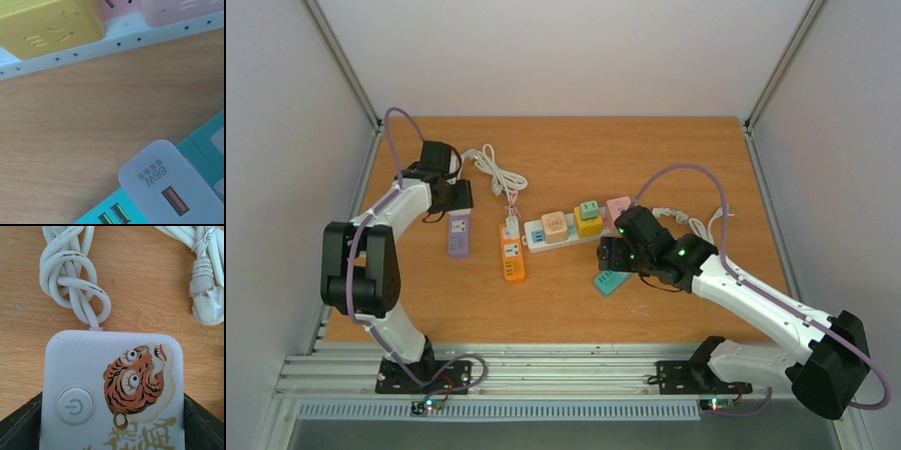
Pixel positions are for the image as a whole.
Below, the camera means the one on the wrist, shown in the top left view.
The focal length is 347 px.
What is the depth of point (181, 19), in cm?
19.7
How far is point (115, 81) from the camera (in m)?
0.24
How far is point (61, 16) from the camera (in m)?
0.17
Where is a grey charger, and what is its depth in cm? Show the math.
Position in the image: (176, 204)
Opposite edges: (151, 223), (205, 182)
Size in pixels = sqrt((205 - 151)^2 + (223 - 182)^2) = 68 px
Physical size: about 2.8 cm
Depth = focal length * physical size / size in pixels = 347 * 2.8 / 68 = 14.3 cm
